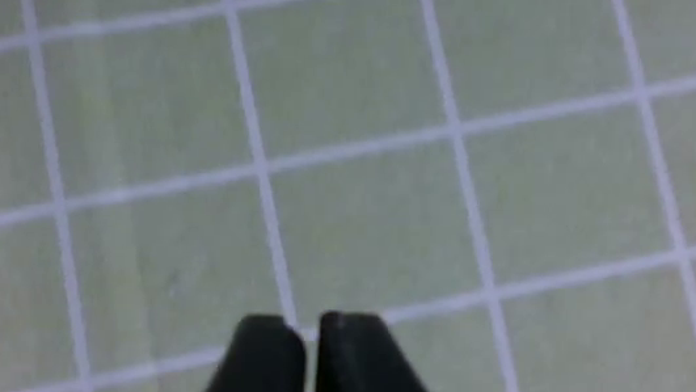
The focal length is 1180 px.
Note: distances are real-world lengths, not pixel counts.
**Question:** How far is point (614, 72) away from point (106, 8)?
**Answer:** Straight line: 127 millimetres.

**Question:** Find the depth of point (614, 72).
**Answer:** 299 millimetres.

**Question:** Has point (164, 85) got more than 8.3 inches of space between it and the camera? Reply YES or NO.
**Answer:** YES.

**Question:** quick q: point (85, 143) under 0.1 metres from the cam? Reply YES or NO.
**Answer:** NO.

